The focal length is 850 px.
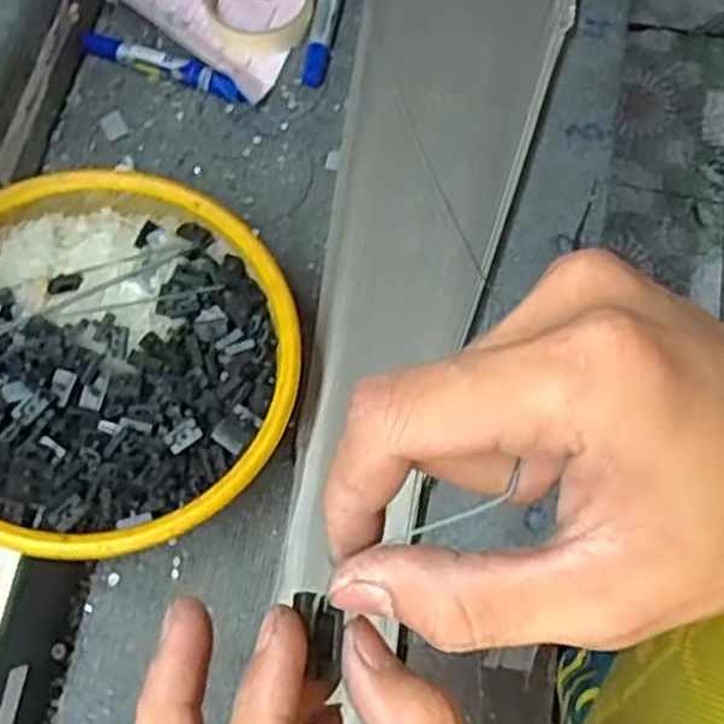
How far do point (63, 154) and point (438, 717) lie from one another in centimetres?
54.8

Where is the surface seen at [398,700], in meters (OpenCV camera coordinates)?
(0.008, 0.079, 0.200)

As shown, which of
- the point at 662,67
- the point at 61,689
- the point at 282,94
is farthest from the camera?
the point at 662,67

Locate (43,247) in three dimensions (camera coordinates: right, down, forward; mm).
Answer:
(-196, -70, 532)

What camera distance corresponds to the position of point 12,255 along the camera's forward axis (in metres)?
0.527

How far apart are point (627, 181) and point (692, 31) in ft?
1.329

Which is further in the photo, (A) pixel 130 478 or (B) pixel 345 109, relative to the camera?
(B) pixel 345 109

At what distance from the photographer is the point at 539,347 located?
16.7cm

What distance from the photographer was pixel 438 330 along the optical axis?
577 mm

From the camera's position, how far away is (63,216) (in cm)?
54.8

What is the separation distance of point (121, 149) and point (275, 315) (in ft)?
0.689

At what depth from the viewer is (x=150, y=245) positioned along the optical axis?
0.544 metres

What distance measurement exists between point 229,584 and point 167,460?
0.318 feet

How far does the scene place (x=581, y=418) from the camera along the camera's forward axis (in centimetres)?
16.3

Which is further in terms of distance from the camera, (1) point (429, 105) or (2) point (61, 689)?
(1) point (429, 105)

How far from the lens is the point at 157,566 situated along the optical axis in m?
0.539

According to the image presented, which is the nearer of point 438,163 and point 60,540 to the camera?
point 60,540

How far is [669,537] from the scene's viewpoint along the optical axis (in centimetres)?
17.3

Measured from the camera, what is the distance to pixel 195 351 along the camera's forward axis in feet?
1.696

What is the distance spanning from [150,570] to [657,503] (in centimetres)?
42.9

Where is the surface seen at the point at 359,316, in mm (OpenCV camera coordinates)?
(-1, -30, 559)

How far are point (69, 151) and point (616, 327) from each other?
0.560 metres

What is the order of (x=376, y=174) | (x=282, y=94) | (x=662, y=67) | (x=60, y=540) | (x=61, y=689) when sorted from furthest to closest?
(x=662, y=67), (x=282, y=94), (x=376, y=174), (x=61, y=689), (x=60, y=540)
